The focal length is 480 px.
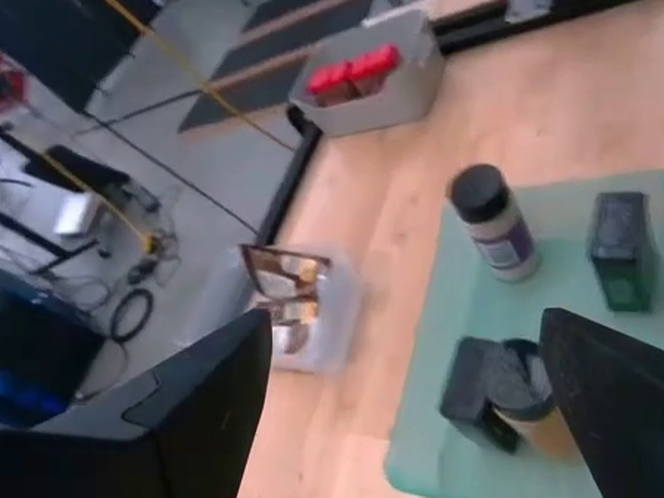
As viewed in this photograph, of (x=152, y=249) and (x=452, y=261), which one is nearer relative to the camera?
(x=452, y=261)

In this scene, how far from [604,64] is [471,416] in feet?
1.418

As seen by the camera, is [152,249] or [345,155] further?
[152,249]

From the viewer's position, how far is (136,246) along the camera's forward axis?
284.3 cm

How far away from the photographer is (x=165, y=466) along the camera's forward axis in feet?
0.209

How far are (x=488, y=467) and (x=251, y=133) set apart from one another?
271.8 cm

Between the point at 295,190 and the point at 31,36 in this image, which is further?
the point at 31,36

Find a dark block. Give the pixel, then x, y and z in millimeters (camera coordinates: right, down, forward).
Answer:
[620,248], at (191, 0, 303)

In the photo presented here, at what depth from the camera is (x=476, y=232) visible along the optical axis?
1.237ft

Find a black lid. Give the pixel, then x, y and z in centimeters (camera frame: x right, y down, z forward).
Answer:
[489,212], at (12.0, -2.7, 35.7)

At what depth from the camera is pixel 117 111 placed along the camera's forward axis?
465.0cm

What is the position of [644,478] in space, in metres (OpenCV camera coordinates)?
(0.048, 0.035, 0.069)

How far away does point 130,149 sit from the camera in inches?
152.15

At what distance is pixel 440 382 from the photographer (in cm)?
40.5

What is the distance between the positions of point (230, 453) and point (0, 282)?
2.623 m

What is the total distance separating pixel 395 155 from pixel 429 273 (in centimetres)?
20.1

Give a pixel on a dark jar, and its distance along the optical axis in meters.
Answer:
(507, 398), 0.272 meters

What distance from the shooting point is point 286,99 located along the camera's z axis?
285.0 centimetres

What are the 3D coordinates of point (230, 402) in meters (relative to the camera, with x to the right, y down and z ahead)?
(-0.017, 0.027, 0.083)

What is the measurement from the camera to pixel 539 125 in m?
0.512
